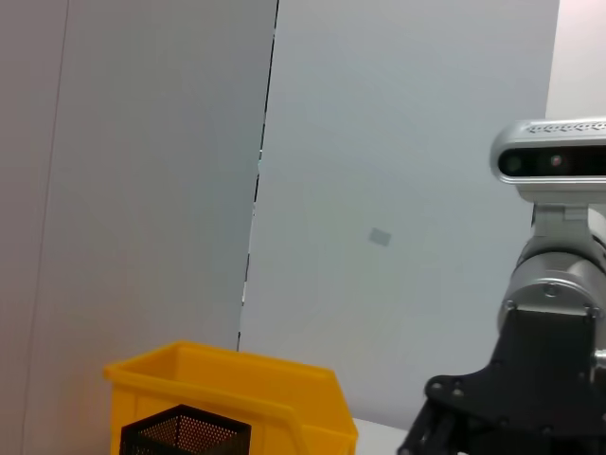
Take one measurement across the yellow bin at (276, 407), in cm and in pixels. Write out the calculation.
Actual size ≈ 22.5 cm
Edge pixels: (112, 398), (344, 398)
Size in pixels = 344 − 112 = 232 px
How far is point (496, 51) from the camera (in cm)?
77.8
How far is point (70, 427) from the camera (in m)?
0.574
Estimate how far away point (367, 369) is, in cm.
83.8
